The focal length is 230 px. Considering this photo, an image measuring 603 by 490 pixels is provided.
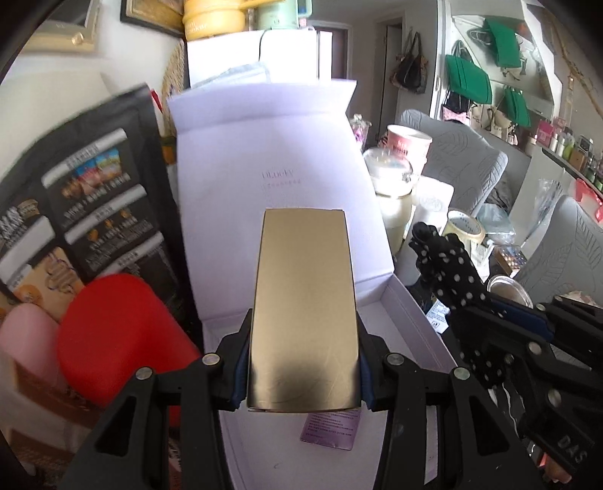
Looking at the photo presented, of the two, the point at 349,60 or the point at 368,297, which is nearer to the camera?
the point at 368,297

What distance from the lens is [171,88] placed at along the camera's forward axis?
312 mm

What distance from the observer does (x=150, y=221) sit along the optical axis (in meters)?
0.174

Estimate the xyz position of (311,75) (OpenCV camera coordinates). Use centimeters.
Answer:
(4.1, -63.9, 64.0)

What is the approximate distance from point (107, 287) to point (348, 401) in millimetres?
163

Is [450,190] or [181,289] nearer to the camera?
[181,289]

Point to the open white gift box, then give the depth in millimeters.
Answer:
[411, 320], 235 millimeters

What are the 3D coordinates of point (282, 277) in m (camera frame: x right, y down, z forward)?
(-0.008, 0.010, 0.101)

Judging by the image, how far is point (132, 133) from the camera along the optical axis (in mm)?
134

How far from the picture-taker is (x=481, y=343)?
7.7 centimetres

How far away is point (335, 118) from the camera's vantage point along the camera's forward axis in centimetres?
26.6

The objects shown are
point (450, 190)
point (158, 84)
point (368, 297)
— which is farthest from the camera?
point (158, 84)

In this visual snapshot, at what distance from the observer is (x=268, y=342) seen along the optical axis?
86 millimetres

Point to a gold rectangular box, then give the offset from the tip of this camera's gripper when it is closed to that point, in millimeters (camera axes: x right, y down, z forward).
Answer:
[304,313], offset (2, -11, -37)

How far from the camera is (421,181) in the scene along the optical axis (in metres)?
0.349

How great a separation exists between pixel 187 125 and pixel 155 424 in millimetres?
286

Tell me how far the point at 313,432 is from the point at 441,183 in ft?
1.302

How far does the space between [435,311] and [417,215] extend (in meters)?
0.120

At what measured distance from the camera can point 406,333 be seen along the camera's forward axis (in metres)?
0.246
